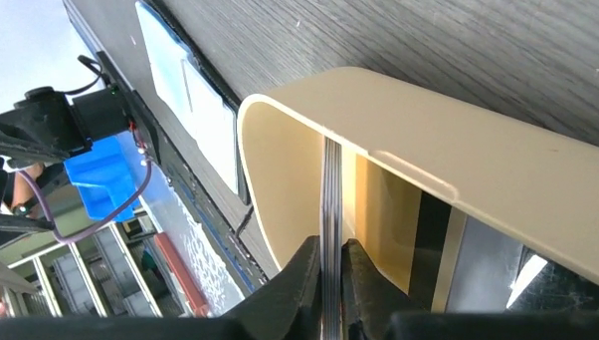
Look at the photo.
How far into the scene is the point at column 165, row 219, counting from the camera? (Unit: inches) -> It's 34.3in away.
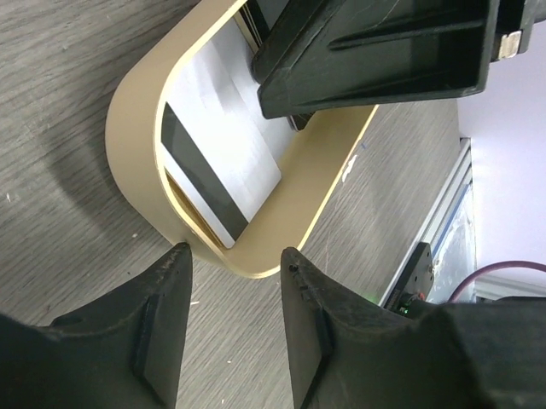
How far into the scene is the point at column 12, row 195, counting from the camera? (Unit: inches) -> It's 4.6in away.
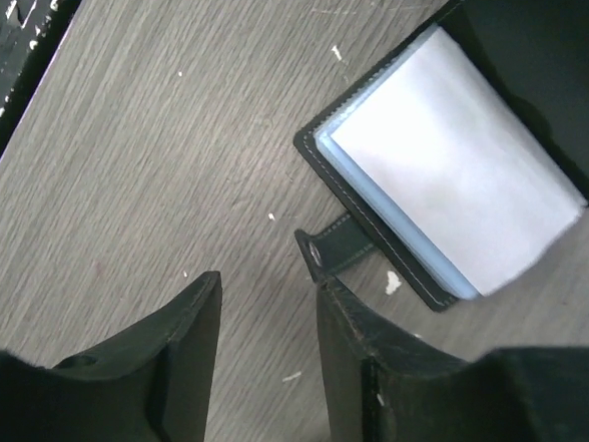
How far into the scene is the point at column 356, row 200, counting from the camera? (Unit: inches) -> It's 7.6in away.
